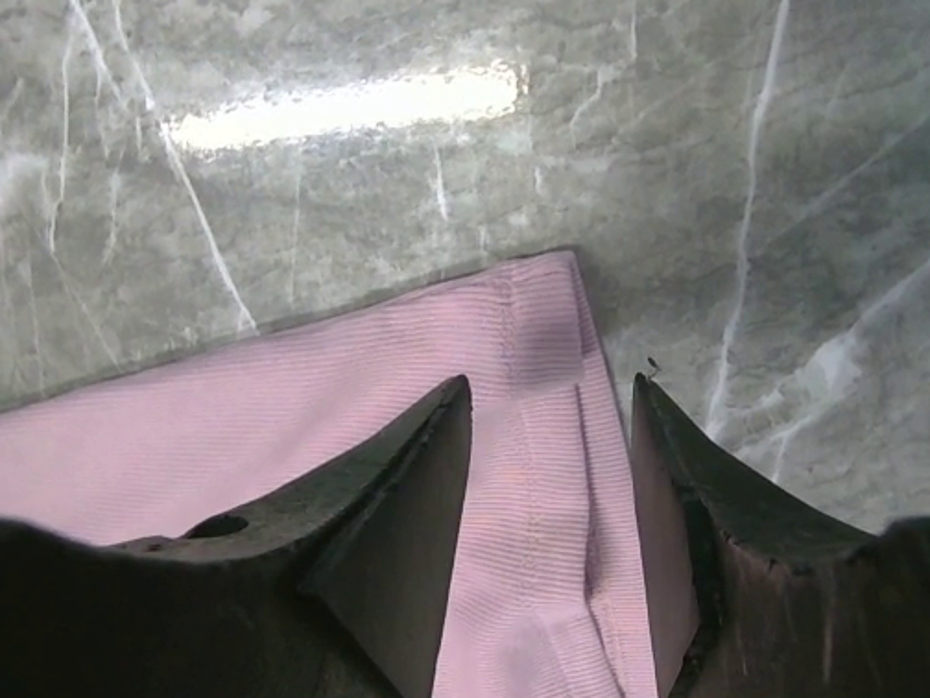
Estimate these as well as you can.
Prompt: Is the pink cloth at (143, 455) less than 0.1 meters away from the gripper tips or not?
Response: no

